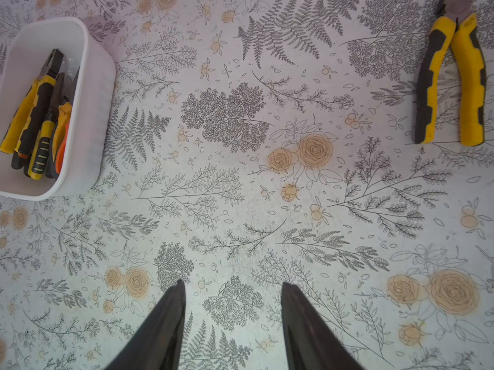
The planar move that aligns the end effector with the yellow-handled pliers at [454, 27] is 22.2 cm right and 12.3 cm up.
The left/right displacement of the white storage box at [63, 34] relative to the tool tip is 26.4 cm left.
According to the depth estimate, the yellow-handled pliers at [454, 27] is 20.9 cm from the camera.
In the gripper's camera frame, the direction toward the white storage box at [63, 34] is up.
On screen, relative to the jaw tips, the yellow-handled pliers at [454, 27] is higher.
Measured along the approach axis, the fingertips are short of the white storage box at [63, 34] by 32.1 cm.
